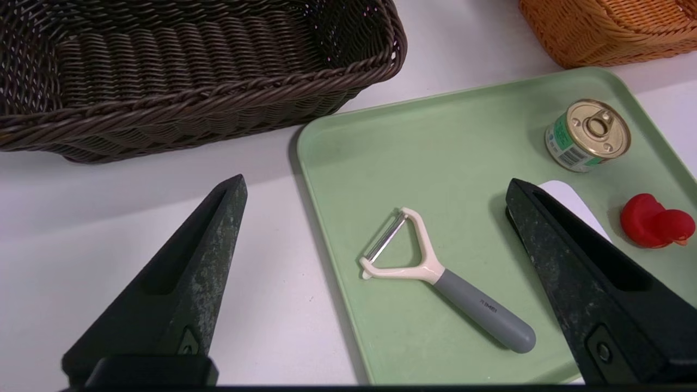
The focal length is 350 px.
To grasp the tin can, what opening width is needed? 7.4 centimeters or so.
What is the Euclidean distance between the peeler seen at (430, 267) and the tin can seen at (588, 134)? Approximately 20.4 centimeters.
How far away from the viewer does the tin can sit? The camera is 32.8 centimeters from the tin can.
